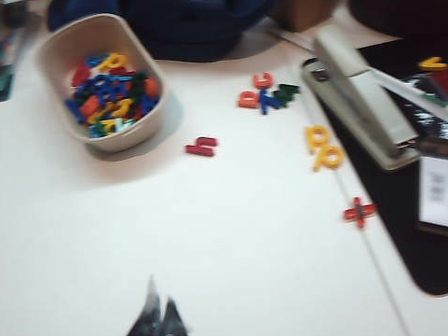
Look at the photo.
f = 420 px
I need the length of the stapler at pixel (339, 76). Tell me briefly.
Around 15.1 cm, longest side.
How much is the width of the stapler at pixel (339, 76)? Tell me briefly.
Probably around 5.2 cm.
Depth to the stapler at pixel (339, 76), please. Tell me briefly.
Maybe 42.2 cm.
